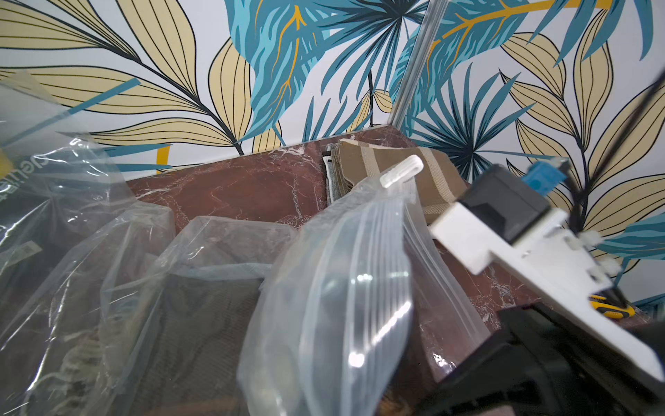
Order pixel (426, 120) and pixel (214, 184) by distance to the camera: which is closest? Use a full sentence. Comparing pixel (426, 120) with pixel (214, 184), the nearer to the camera is pixel (214, 184).
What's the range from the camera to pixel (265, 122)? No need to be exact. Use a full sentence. In camera coordinates, pixel (265, 122) has a depth of 54 centimetres.
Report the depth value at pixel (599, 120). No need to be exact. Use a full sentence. From the look of it, pixel (599, 120) is 46 centimetres from the camera.
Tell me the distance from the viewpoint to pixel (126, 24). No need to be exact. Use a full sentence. The range from the camera to pixel (126, 24) is 32 centimetres.
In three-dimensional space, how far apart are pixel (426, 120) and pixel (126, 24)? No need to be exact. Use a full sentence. The distance separating pixel (426, 120) and pixel (126, 24) is roughly 72 centimetres.
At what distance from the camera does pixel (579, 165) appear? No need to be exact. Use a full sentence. Along the camera's viewing axis, pixel (579, 165) is 50 centimetres out.
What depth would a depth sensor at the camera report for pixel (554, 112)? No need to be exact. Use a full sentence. Pixel (554, 112) is at a depth of 50 centimetres.
